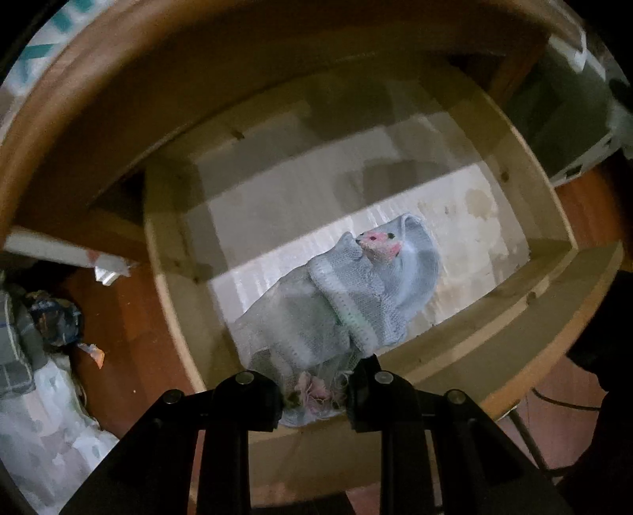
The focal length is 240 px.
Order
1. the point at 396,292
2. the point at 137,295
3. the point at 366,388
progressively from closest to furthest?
the point at 366,388 → the point at 396,292 → the point at 137,295

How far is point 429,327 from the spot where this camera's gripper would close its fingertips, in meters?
0.126

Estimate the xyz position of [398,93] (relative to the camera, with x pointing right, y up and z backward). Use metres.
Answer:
(0.104, 0.218, -0.232)

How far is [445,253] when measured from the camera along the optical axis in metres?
0.205

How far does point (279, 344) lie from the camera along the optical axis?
0.088 metres

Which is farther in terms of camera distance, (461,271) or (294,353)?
(461,271)

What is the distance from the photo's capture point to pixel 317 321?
8.9cm

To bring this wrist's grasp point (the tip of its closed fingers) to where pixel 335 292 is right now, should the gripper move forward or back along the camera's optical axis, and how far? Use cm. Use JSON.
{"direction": "back", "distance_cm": 4.0}

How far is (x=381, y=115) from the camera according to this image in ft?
0.754

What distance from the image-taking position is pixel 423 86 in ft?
0.757

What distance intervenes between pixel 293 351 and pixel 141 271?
631mm

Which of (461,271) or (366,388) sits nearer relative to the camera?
(366,388)

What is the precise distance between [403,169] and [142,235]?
25.6 centimetres

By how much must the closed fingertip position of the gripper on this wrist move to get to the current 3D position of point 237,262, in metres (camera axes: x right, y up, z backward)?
(-0.073, 0.041, -0.091)

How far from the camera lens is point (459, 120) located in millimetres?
219

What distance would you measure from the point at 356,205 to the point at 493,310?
0.155m

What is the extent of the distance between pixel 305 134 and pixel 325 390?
242 millimetres

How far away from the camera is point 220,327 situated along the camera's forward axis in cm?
21.2

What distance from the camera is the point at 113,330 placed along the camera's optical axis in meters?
0.513

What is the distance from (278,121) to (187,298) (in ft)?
0.690

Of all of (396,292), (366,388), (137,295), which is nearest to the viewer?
(366,388)

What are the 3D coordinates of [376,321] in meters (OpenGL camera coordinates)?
(0.023, -0.020, -0.088)

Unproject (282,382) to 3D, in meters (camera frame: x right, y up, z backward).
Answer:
(-0.013, -0.043, -0.084)

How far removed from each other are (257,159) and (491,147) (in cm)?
26.3

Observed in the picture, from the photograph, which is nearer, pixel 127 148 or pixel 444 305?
pixel 127 148

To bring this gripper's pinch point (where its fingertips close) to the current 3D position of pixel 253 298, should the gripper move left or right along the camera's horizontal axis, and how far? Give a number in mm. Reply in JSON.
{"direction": "left", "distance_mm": 57}

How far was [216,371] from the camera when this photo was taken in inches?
6.61
